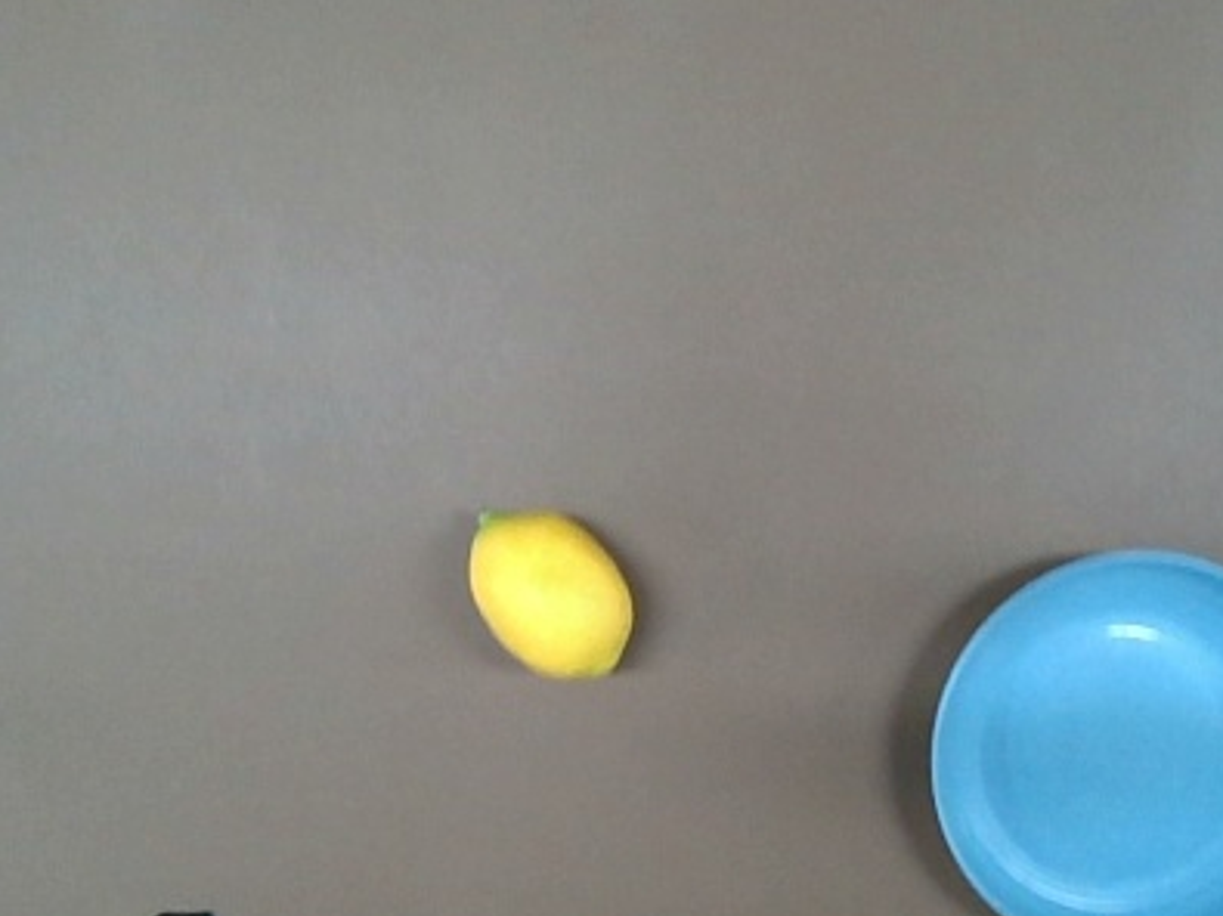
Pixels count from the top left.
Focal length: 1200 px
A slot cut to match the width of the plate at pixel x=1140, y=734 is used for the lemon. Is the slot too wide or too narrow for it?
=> Too wide.
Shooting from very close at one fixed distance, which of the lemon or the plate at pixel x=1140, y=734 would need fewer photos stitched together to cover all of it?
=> The lemon.
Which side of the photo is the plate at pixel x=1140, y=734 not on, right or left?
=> Left.
